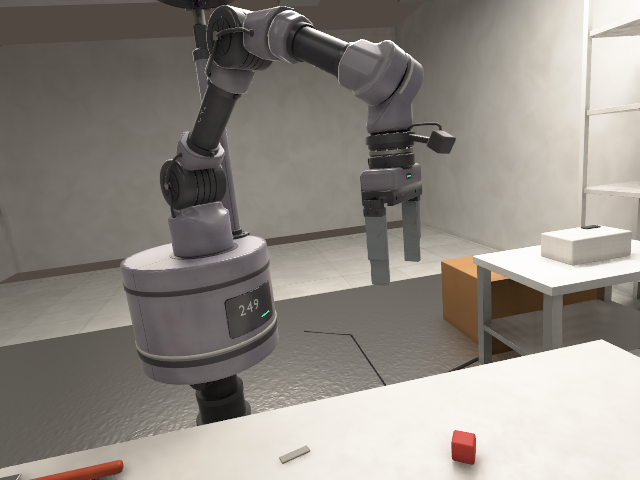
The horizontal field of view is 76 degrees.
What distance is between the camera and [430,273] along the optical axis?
4.031 m

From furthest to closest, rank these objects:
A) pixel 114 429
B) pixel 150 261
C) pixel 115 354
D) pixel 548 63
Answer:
pixel 548 63, pixel 115 354, pixel 114 429, pixel 150 261

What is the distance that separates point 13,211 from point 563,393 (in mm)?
7026

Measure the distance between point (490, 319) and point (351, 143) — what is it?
16.083ft

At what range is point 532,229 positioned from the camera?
4.011m

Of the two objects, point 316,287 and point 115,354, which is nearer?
point 115,354

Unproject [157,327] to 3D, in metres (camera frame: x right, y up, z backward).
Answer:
(-0.343, -0.185, -0.858)

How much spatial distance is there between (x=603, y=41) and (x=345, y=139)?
13.034 feet

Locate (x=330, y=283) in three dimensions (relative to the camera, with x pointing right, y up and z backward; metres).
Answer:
(0.104, -0.433, -4.038)

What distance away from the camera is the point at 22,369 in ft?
9.262

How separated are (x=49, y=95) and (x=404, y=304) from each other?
5.624m

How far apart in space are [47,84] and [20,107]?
485mm

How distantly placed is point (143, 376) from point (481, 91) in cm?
429.6

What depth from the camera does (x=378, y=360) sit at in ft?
8.070

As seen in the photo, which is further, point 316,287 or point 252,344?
point 316,287

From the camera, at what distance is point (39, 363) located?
2.889 m

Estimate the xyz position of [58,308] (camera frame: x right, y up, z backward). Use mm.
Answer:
(-2657, -696, -4127)

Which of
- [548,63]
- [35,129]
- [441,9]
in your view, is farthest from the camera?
[35,129]

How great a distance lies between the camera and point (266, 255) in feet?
3.218

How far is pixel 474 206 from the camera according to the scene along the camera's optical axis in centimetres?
494.7

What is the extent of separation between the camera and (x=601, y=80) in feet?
10.033

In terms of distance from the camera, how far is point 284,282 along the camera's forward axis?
166.21 inches

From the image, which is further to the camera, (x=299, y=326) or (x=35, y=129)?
(x=35, y=129)
